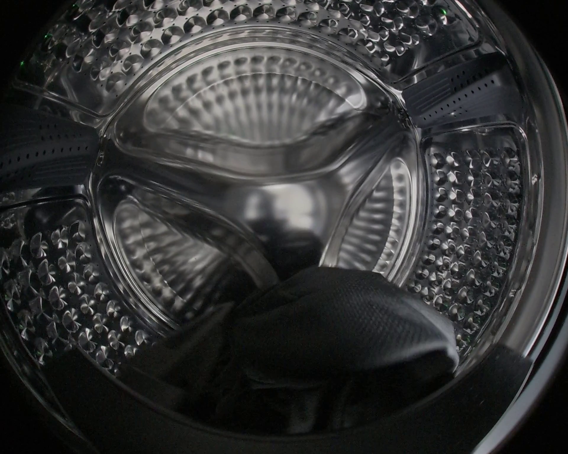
**Question:** Please compute the straight-line distance between the steel drum at 259,118 and the spot at pixel 294,86. I need it in centimetres. Say it as you would aloud.
**Answer:** eight centimetres

**Question:** Please compute the straight-line distance between the spot at pixel 212,188 and the spot at pixel 260,211. I need it in centimetres. Say it as you would aloud.
**Answer:** five centimetres

**Question:** Please compute the straight-line distance between the spot at pixel 221,236 and the spot at pixel 218,90. I need it in centimetres. Say it as you would aloud.
**Answer:** sixteen centimetres

**Question:** Please compute the straight-line distance between the spot at pixel 229,147 and the spot at pixel 161,167. I need it in centimetres. Say it as you would aloud.
**Answer:** eight centimetres

**Question:** Find the depth of the steel drum at 259,118. I need it in centimetres. Say it as you would aloud.
**Answer:** thirteen centimetres

**Question:** Estimate how far from the lens the spot at pixel 294,86 is. I need it in centimetres. Say it as you would aloud.
**Answer:** fifteen centimetres

